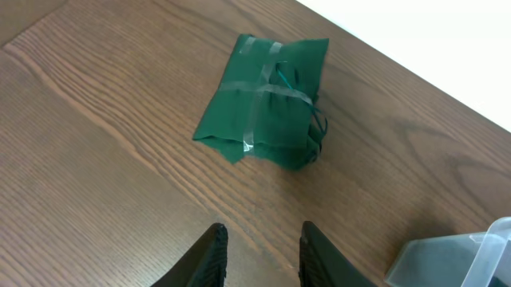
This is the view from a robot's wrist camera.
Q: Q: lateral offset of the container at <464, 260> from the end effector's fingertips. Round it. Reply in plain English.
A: The side-to-side move that centers the gripper on the container at <464, 260> is 7 in to the right.
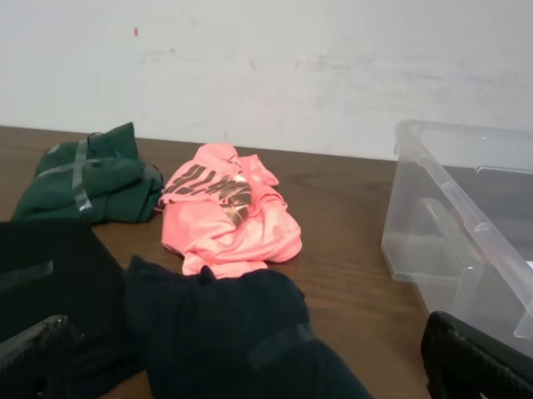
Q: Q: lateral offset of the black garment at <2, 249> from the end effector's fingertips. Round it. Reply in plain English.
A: The side-to-side move that centers the gripper on the black garment at <2, 249> is 7 in to the left.
